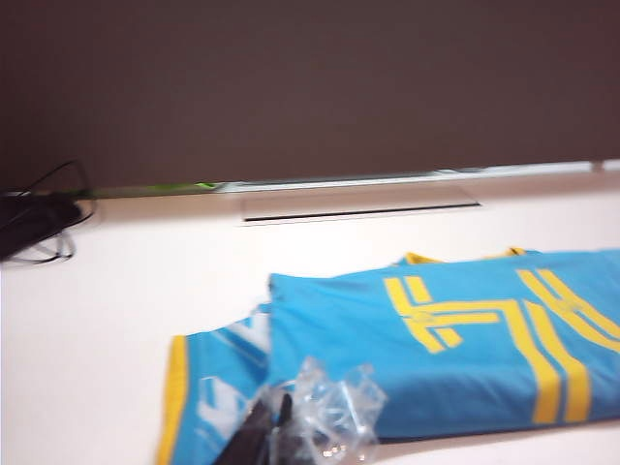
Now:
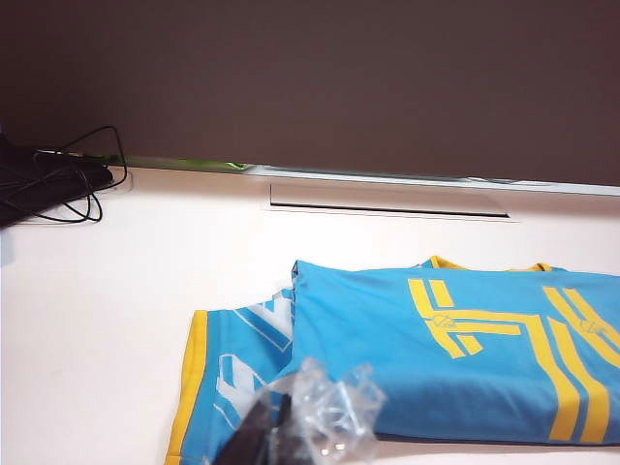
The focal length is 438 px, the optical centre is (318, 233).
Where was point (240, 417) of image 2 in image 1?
[224, 437]
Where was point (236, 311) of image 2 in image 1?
[214, 332]
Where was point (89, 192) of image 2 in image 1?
[59, 229]
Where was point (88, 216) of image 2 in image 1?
[60, 254]
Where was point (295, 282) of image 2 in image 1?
[271, 296]
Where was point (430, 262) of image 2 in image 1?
[405, 259]
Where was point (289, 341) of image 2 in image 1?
[268, 356]
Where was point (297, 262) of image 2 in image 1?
[272, 275]
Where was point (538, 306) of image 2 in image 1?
[513, 291]
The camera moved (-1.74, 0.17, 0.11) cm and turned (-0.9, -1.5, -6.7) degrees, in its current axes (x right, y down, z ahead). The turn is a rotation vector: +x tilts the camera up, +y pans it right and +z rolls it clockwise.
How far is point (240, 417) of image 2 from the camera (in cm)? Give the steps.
Match in image 1: (224, 437)
Lens distortion: small
Without the rotation = (224, 437) rotated by (0.9, 1.5, 6.7) degrees = (214, 416)
Disparity in x = 214 - 240 = -26 px
Pixels from centre = 214 - 318 = -104 px
Depth = (focal length * move right - pixels from centre * move ahead) / disparity = (438 * (-1.74) - (-104) * 0.11) / (-26) = (-762.12 - (-11.44)) / (-26) = -750.68 / (-26) = 28.9 cm
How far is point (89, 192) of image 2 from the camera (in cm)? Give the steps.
Match in image 1: (59, 229)
Lens distortion: small
Without the rotation = (59, 229) rotated by (0.9, 1.5, 6.7) degrees = (77, 193)
Disparity in x = 77 - 89 = -12 px
Pixels from centre = 77 - 318 = -241 px
Depth = (focal length * move right - pixels from centre * move ahead) / disparity = (438 * (-1.74) - (-241) * 0.11) / (-12) = (-762.12 - (-26.51)) / (-12) = -735.61 / (-12) = 61.3 cm
